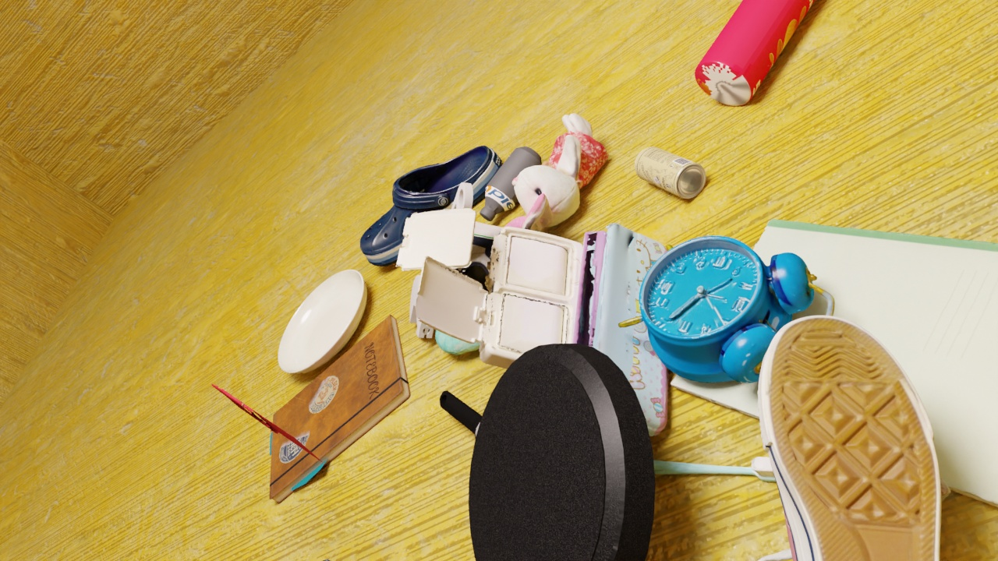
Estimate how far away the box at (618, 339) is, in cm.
65.4
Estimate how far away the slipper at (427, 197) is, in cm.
105.7
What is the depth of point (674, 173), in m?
0.74
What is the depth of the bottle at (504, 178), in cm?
95.6
